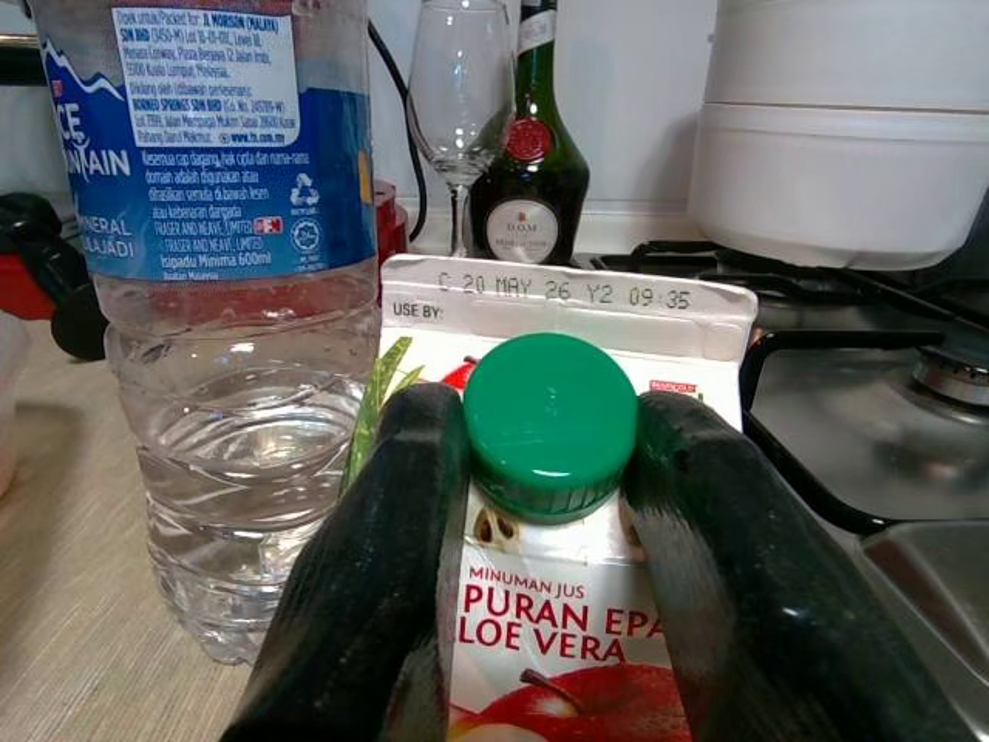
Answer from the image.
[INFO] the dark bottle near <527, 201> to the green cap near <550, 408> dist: 0.378m.
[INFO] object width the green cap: 0.026m.
